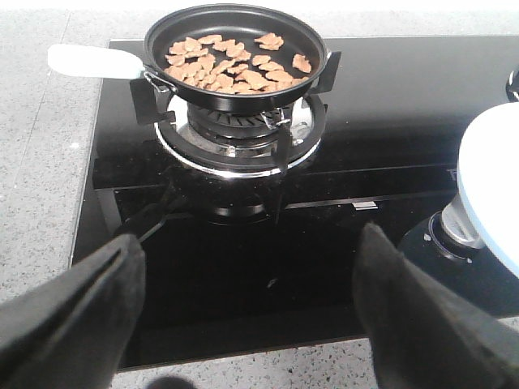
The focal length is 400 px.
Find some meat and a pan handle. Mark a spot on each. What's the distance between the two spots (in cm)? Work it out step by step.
Meat: at (300, 62), depth ≈ 38.8 cm
Pan handle: at (327, 79), depth ≈ 43.5 cm
Offset across the image ≈ 3.4 cm
Depth offset = 43.5 − 38.8 = 4.7 cm
Distance = √(offset across the image² + depth offset²) = √(3.4² + 4.7²) = 5.8 cm
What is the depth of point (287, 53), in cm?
40.2
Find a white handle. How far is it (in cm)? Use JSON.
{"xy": [70, 60], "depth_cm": 27.6}
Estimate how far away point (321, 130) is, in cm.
41.0
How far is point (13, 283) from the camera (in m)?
0.290
